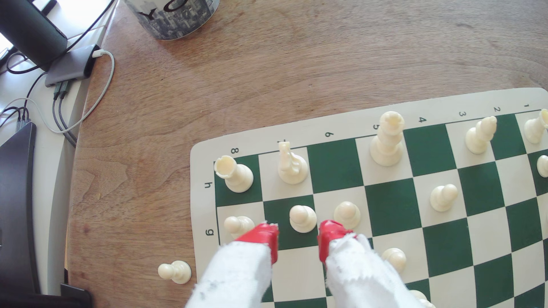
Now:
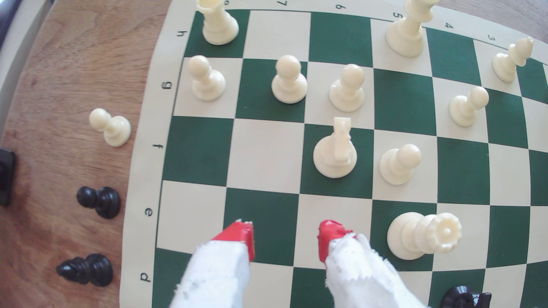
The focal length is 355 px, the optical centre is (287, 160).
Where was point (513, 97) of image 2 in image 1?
[487, 165]
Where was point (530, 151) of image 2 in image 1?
[507, 207]
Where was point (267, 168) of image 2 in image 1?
[300, 282]
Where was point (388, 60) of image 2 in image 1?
[375, 175]
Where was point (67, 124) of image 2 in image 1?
[133, 267]
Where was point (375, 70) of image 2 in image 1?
[366, 187]
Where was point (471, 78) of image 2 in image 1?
[447, 164]
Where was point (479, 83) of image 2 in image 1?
[454, 166]
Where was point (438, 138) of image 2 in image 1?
[423, 228]
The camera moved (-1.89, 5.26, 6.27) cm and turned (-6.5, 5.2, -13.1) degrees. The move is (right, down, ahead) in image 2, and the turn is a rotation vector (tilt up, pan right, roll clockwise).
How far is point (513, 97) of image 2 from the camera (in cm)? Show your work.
In image 1: (487, 165)
Lens distortion: too large to triangulate
Depth ≈ 18.6 cm
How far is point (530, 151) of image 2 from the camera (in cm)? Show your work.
In image 1: (507, 207)
Lens distortion: too large to triangulate
Depth ≈ 17.8 cm
